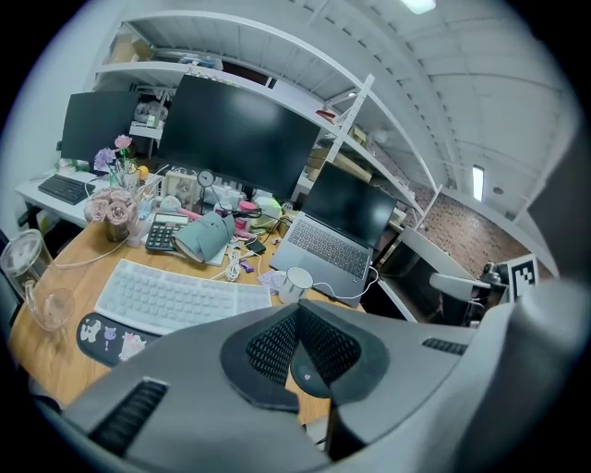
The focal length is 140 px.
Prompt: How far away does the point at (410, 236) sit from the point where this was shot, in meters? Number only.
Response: 0.550

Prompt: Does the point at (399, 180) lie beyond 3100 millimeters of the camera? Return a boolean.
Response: False

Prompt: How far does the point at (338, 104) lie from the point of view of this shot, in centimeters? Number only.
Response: 105.8

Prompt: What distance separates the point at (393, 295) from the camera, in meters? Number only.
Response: 0.580

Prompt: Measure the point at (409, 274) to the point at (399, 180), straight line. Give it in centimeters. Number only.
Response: 139.3

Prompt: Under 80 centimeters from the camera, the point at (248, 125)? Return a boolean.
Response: True

